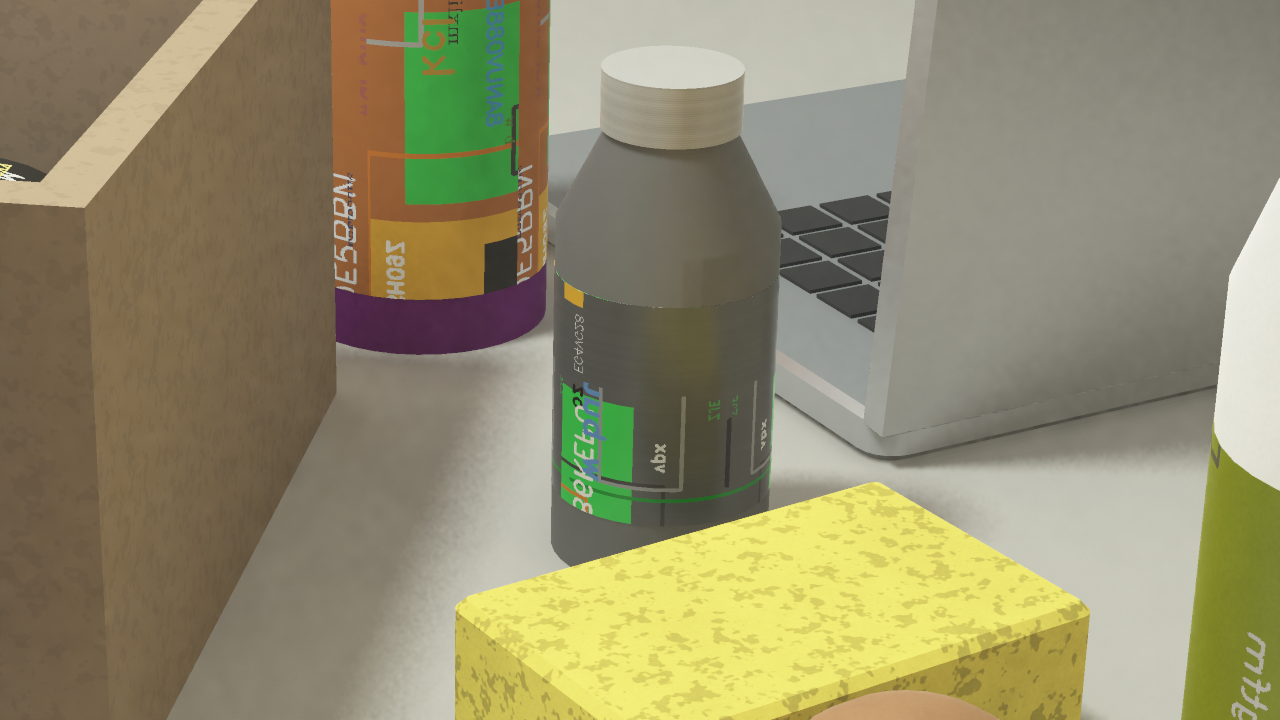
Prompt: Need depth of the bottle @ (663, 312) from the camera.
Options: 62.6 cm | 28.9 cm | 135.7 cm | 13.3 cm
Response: 62.6 cm

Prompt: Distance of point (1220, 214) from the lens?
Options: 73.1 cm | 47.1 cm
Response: 73.1 cm

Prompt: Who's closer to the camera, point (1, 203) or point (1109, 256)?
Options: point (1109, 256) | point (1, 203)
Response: point (1, 203)

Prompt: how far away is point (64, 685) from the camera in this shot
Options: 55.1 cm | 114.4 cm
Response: 55.1 cm

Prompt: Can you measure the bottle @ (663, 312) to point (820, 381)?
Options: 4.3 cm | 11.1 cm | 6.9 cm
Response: 11.1 cm

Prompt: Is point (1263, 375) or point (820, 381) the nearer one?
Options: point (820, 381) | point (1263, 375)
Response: point (1263, 375)

